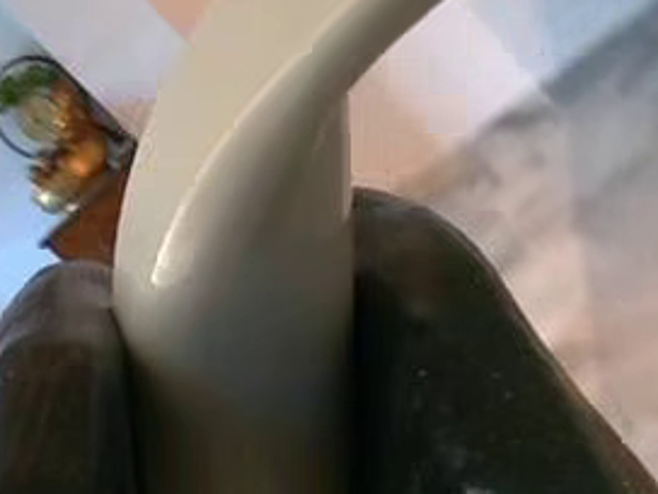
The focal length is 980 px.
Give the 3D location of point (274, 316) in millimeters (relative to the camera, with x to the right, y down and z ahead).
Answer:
(-4, 5, 72)

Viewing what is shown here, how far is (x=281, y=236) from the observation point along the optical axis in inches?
2.74

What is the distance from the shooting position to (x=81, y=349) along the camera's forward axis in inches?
2.85

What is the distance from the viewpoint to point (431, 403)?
0.07 metres

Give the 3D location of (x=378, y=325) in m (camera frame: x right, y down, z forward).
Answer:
(0.004, 0.006, 0.077)

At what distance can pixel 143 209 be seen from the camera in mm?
75

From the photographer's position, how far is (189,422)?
0.08 metres

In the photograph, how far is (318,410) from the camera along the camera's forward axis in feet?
0.26

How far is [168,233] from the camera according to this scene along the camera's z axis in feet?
0.23

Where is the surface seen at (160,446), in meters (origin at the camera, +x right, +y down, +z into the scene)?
(-0.014, 0.017, 0.081)

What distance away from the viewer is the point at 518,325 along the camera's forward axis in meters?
0.08

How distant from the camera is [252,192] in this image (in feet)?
0.22
